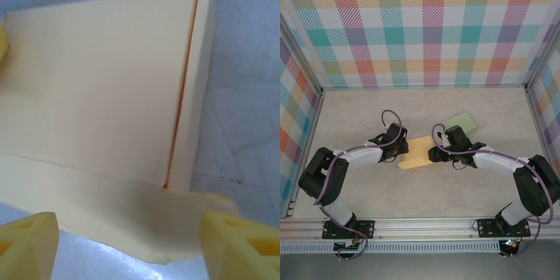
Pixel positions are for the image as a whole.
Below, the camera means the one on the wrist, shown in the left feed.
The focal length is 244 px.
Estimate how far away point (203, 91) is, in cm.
14.5
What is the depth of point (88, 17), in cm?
14.6
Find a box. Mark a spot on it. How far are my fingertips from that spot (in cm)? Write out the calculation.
Where the fingertips would meet: at (128, 223), depth ≈ 9.3 cm
Box: at (97, 88), depth ≈ 13.6 cm
Ahead = object depth − fingertip depth = 13.6 − 9.3 = 4.3 cm
Right of the fingertips ≈ -1.7 cm
Down from the fingertips ≈ -6.0 cm
Distance = √(ahead² + right² + down²) = √(4.3² + (-1.7)² + (-6.0)²) = 7.6 cm
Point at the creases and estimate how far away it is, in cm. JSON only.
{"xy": [180, 107], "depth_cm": 11.5}
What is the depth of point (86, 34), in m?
0.145
